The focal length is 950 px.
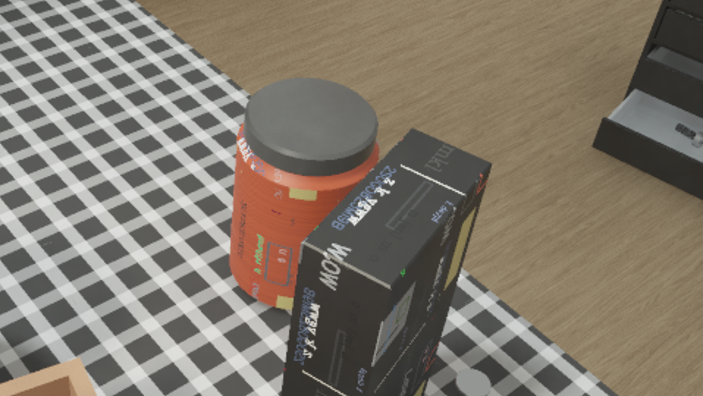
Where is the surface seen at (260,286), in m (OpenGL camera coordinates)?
(-0.053, -0.052, -0.554)

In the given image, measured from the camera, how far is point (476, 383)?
544mm

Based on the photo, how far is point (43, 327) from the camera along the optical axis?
0.53 metres

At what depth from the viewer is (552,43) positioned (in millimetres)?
2577

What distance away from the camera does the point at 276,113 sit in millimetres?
511

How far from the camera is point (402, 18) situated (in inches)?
101.61

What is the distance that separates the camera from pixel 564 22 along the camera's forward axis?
8.748 feet

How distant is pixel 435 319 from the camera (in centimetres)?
45.2

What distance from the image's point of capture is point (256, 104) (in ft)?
1.69

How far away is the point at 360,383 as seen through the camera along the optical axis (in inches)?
15.34
